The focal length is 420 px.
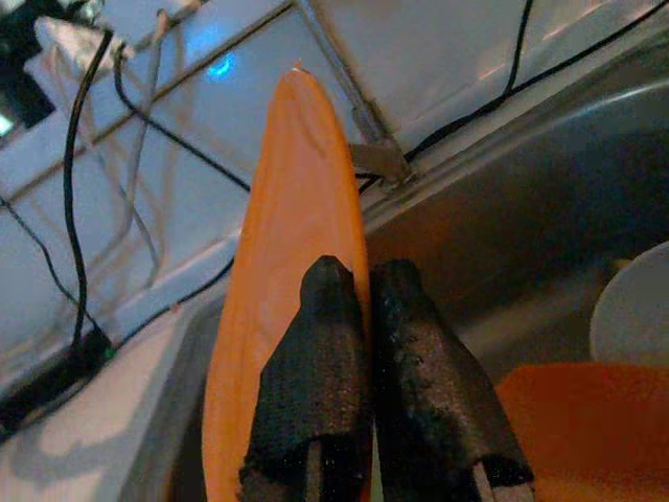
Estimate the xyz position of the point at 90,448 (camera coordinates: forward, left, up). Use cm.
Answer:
(34.5, 20.1, -16.8)

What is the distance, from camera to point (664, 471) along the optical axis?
0.230 meters

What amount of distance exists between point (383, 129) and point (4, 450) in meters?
0.513

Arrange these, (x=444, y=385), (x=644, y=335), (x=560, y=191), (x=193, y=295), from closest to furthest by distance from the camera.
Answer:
(x=444, y=385) < (x=644, y=335) < (x=560, y=191) < (x=193, y=295)

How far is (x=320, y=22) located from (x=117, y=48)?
0.194 metres

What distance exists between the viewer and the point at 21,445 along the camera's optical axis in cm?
42.7

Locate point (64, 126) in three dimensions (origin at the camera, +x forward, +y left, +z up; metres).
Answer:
(0.406, 0.262, 0.116)

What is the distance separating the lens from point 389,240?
1.326 ft

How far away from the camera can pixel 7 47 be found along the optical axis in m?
0.439

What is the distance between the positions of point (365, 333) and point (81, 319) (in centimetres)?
46.4

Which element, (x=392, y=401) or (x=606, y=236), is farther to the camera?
(x=606, y=236)

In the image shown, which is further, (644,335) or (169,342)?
(169,342)

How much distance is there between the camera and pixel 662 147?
0.342 meters

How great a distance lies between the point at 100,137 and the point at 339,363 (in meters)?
0.439

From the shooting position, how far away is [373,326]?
7.9 centimetres

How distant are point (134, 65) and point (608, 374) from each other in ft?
1.509

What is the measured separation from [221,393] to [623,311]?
279 millimetres

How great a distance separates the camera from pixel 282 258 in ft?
0.607

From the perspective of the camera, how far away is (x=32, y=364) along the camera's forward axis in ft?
1.696

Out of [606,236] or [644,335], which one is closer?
[644,335]

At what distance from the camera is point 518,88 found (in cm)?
44.6

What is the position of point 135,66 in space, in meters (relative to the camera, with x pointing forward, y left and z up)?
(0.383, 0.181, 0.163)

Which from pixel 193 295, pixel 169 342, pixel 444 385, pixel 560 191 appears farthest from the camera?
pixel 193 295
